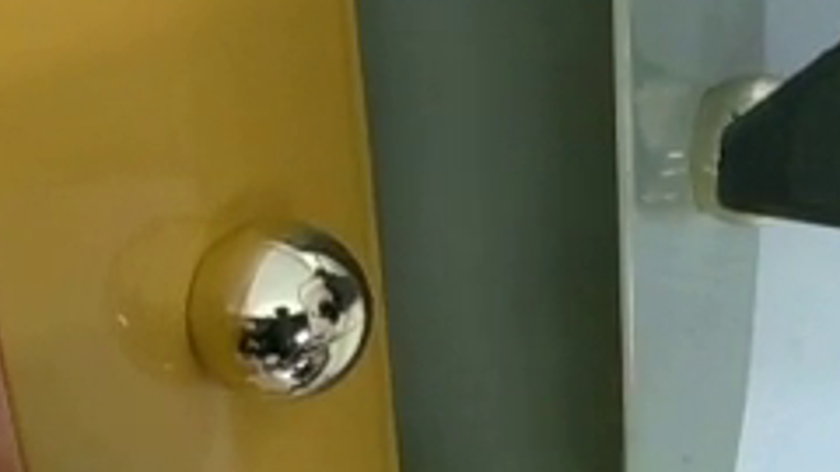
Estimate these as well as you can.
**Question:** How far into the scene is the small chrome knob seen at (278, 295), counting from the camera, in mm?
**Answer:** 162 millimeters.

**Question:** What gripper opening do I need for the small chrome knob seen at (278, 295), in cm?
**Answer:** 2.2 centimeters.

